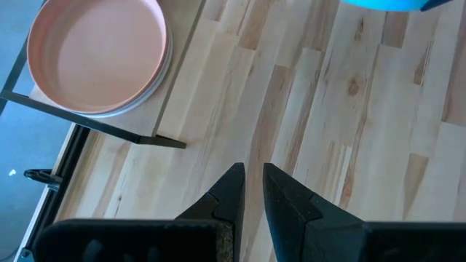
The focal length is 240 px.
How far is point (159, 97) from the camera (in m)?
0.315
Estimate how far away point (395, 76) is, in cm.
43.4
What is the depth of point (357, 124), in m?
0.426
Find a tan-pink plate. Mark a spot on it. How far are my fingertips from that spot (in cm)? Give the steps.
Where the fingertips would meet: pixel (256, 174), depth: about 11.0 cm
Tan-pink plate: pixel (98, 54), depth: about 33.3 cm
Ahead = object depth - fingertip depth = 33.3 - 11.0 = 22.3 cm
Right of the fingertips: about -20.4 cm
Down from the fingertips: about -13.1 cm
Straight-line distance = sqrt(ahead^2 + right^2 + down^2) = sqrt(22.3^2 + (-20.4)^2 + (-13.1)^2) = 32.9 cm
